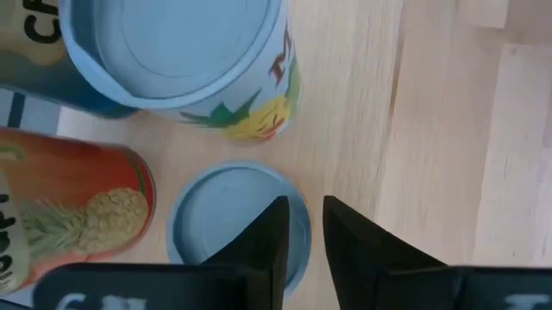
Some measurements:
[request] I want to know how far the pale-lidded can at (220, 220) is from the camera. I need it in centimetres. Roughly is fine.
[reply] Around 14 cm
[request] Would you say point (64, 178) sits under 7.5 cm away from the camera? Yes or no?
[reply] No
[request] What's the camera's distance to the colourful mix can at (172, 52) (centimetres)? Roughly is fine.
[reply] Around 7 cm
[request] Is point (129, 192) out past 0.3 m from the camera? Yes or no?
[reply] No
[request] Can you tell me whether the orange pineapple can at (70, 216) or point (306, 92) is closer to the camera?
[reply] The orange pineapple can at (70, 216)
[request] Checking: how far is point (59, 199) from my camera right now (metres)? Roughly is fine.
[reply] Around 0.10 m
